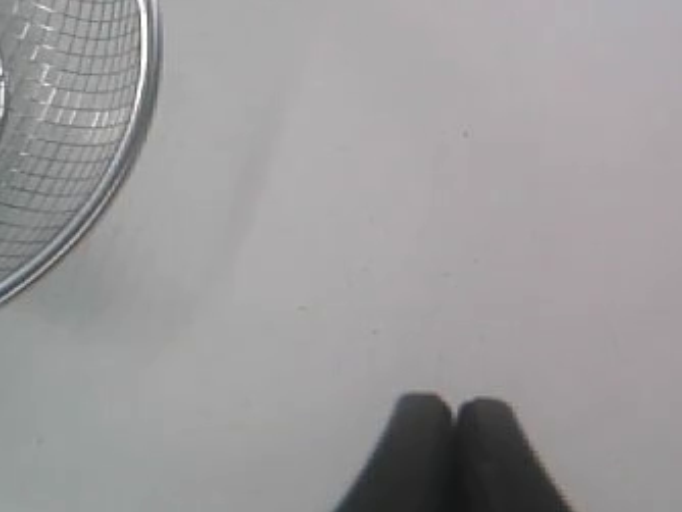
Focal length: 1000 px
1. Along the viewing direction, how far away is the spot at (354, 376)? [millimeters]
379
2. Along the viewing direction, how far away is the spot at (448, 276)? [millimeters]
394
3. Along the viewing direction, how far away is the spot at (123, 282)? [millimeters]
370
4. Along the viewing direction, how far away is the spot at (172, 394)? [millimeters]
366
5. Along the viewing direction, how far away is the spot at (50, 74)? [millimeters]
371
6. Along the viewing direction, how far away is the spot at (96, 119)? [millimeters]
348
